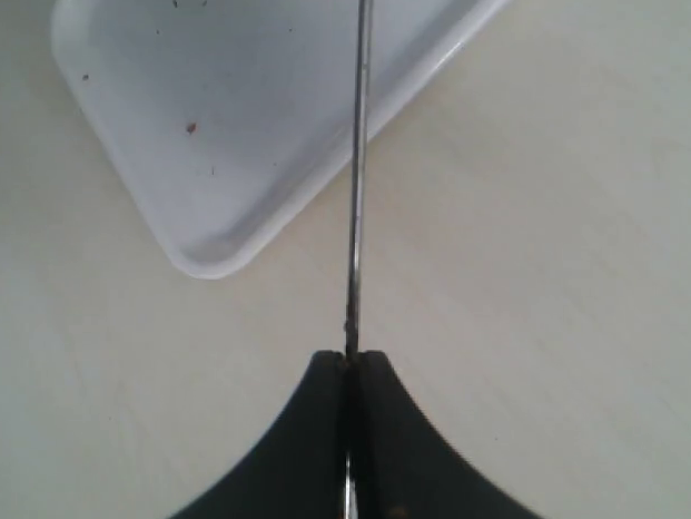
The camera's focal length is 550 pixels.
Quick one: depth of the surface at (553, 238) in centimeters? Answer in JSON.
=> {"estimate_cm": 16.7}
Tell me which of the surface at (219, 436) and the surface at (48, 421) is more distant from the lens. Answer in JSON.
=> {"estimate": "surface at (48, 421)"}
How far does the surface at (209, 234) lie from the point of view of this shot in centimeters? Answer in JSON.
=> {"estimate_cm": 23.2}
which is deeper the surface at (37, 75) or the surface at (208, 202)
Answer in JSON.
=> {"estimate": "surface at (37, 75)"}
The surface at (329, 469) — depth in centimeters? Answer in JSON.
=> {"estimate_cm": 7.5}
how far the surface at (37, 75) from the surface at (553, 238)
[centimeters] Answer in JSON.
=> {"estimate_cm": 29.0}
